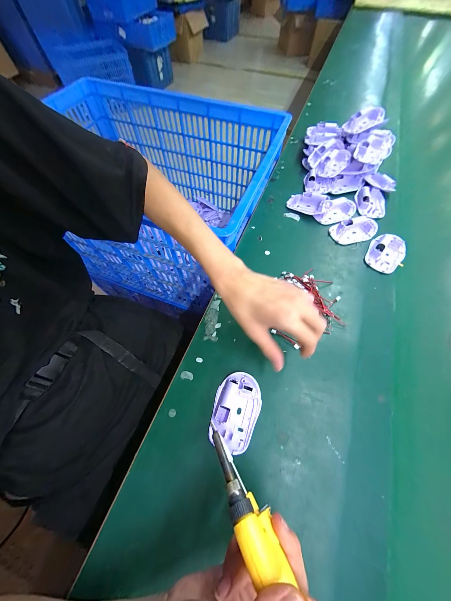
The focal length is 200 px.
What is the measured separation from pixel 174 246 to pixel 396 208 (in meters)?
2.16

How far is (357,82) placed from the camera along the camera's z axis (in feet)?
2.37

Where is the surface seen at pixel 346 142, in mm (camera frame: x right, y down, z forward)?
(301, -394, 508)

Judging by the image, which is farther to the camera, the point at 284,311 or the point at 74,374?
the point at 74,374

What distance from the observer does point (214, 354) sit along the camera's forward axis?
32.4 cm

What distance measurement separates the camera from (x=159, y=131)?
67.3cm

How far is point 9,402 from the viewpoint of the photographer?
26.7 cm

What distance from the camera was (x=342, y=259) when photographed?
1.308 ft

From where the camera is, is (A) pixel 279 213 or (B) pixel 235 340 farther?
(A) pixel 279 213

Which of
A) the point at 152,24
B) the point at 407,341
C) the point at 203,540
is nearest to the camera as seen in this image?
the point at 203,540

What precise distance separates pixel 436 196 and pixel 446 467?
195.0 cm

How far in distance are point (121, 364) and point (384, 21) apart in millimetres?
1953

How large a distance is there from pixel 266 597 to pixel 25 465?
1.148ft

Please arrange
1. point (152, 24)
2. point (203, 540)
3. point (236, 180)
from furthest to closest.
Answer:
point (152, 24) → point (236, 180) → point (203, 540)

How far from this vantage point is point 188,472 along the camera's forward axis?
0.26 meters

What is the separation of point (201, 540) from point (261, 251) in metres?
0.43

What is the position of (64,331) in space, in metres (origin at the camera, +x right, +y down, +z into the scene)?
(-0.250, 0.047, 0.315)

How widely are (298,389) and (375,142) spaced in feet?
1.89

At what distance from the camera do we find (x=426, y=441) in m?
0.28

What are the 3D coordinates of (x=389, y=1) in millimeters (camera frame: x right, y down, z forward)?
(985, -1797, 1222)

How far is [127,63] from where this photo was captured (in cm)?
177.5

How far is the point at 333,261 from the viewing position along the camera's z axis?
0.40m

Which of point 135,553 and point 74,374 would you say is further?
point 74,374
